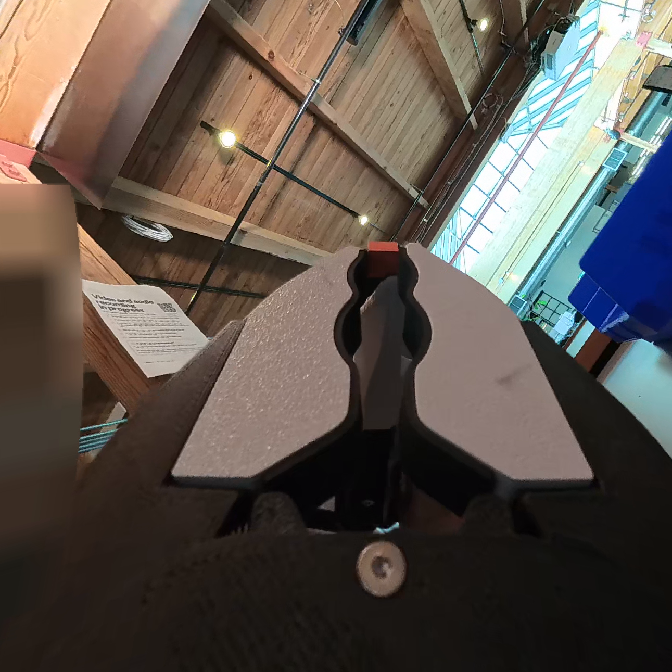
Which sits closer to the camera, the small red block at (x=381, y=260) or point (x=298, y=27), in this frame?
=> The small red block at (x=381, y=260) is closest.
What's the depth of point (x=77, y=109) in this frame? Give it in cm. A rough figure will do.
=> 173 cm or so.
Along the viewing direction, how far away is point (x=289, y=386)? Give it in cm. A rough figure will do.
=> The camera is 8 cm from point (x=289, y=386).
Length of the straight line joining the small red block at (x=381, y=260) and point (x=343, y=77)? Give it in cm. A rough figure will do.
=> It's about 402 cm.
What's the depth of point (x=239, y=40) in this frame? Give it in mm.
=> I'd say 2515 mm.
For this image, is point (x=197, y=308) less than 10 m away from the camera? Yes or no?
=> Yes
